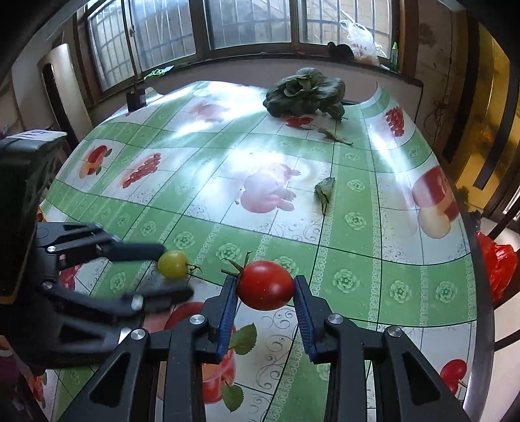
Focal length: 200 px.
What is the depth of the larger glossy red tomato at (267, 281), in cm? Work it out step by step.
Actual span ~ 2.8 cm
Edges: (259, 310), (274, 262)
Span in pixels = sqrt((274 - 259)**2 + (310 - 262)**2) = 50 px
Distance = focal length * actual span / span in pixels = 200 * 2.8 / 50 = 11.2 cm
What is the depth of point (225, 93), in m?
0.41
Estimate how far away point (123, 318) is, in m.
0.09
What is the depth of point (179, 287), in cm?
14.2
